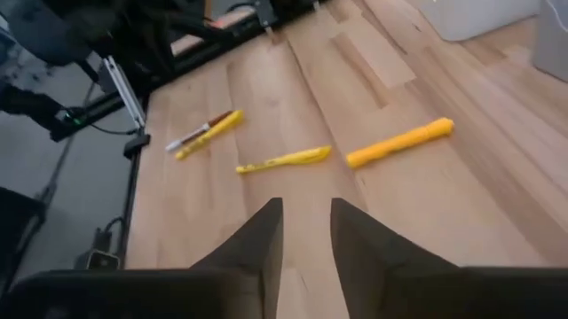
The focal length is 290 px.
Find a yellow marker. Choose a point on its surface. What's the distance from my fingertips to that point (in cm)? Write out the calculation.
Where the fingertips would meet: pixel (309, 209), depth ≈ 10.9 cm
Yellow marker: pixel (438, 128), depth ≈ 31.2 cm
Ahead = object depth - fingertip depth = 31.2 - 10.9 = 20.3 cm
Right of the fingertips ≈ 16.1 cm
Down from the fingertips ≈ -5.4 cm
Straight-line distance = sqrt(ahead^2 + right^2 + down^2) = sqrt(20.3^2 + 16.1^2 + (-5.4)^2) = 26.5 cm
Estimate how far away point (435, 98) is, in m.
0.352
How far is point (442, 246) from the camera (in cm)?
26.0
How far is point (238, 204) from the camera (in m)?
0.378
